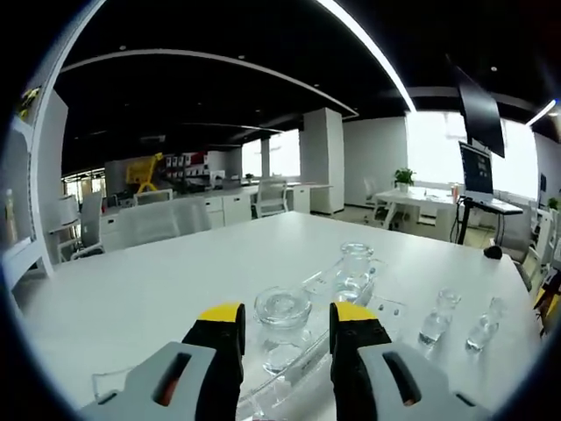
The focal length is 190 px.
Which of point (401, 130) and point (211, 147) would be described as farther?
point (211, 147)

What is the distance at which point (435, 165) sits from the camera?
3243mm

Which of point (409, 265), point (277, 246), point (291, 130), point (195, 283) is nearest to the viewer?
point (195, 283)

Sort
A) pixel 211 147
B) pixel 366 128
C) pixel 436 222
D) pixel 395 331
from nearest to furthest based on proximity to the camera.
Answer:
pixel 395 331 < pixel 436 222 < pixel 366 128 < pixel 211 147

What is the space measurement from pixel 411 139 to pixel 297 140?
3.085m

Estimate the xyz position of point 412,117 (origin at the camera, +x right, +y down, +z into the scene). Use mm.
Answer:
(3148, -2370, 3378)

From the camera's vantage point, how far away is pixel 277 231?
2.484 ft

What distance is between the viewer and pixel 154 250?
0.544 metres

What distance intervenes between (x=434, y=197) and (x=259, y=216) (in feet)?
7.705

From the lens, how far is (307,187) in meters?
3.117

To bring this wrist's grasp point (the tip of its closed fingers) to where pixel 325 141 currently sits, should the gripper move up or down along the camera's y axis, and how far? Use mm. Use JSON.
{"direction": "up", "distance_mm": 1655}

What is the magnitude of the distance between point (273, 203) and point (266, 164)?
2.979 m

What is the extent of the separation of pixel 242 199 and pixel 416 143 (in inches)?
165.87

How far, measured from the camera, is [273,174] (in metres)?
5.407

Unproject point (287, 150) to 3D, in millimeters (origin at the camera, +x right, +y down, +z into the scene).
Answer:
(21, -1789, 5103)

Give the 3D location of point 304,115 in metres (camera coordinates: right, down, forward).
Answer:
(0.457, -2.440, 4.170)

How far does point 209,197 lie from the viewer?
81.84 inches

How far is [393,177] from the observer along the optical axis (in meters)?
4.075

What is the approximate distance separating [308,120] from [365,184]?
7.014 feet

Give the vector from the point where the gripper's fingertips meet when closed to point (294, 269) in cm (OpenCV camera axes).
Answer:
(2.4, 9.3, 32.9)

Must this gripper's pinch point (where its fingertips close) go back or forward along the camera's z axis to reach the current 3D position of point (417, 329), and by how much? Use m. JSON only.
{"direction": "forward", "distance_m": 0.079}

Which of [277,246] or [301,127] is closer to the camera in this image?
[277,246]

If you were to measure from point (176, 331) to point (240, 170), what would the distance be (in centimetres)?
557.4

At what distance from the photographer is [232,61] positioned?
6.141 feet

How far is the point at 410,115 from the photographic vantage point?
3.385m

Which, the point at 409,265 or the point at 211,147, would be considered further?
the point at 211,147

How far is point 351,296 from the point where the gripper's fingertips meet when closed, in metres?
0.099
